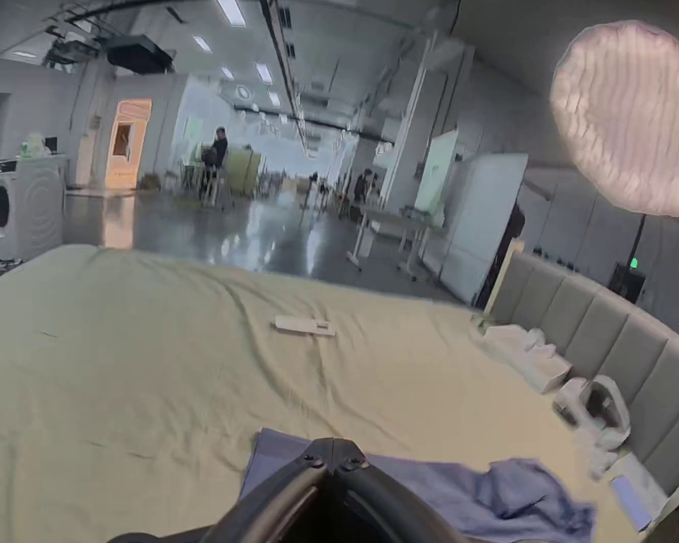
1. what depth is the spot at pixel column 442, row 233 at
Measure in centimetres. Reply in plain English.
Relative to the camera, the spot at pixel column 442, row 233 sits at a depth of 413.2 cm.
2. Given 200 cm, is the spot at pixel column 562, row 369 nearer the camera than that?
Yes
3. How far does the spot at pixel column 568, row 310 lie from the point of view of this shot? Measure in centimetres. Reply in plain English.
The distance from the camera to the spot at pixel column 568, row 310 is 83.0 cm.
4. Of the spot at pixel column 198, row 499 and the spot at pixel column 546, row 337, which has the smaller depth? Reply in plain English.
The spot at pixel column 198, row 499 and the spot at pixel column 546, row 337 differ in depth, and the closer of them is the spot at pixel column 198, row 499.
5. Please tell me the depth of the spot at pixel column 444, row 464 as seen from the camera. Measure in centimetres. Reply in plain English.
Along the camera's viewing axis, the spot at pixel column 444, row 464 is 38.9 cm out.
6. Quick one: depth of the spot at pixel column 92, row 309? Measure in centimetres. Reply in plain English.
The spot at pixel column 92, row 309 appears at a camera distance of 50.6 cm.
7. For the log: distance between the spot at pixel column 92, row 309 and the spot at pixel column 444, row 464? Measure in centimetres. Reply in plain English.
The real-world distance between the spot at pixel column 92, row 309 and the spot at pixel column 444, row 464 is approximately 79.4 cm.
